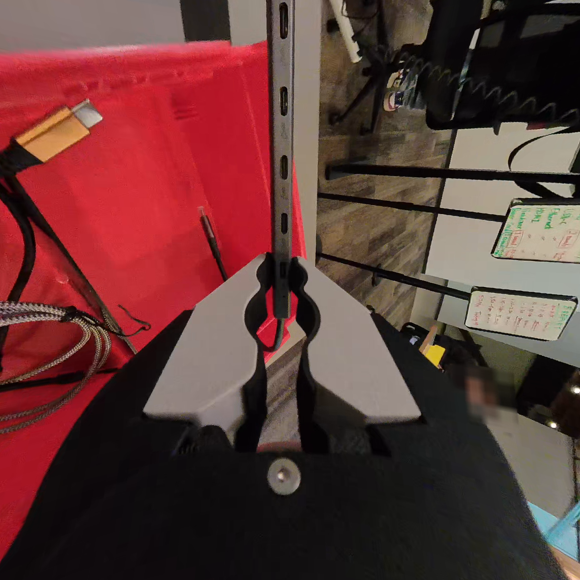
How much distance separates the camera from pixel (460, 240) (cm)? Leave out the unit.
390.2
what depth is pixel (81, 363) at
In cm, please. Leave out the unit.
21.7
Could you check which is nearer to the camera, pixel (486, 460) or pixel (562, 212)?
pixel (486, 460)
Give me the range from the camera to pixel (198, 414). In cm, please. Leave out the unit.
6.3
Determine the additional camera distance of pixel (469, 187) over pixel (347, 362). In cm, please. Leave out the unit.
353.2
Can you measure pixel (347, 362) to pixel (460, 240) (cm)? Leave out the unit.
455.0
Let me check the distance from pixel (81, 363) to pixel (562, 212). In cm, please. Leave out the unit.
127.9
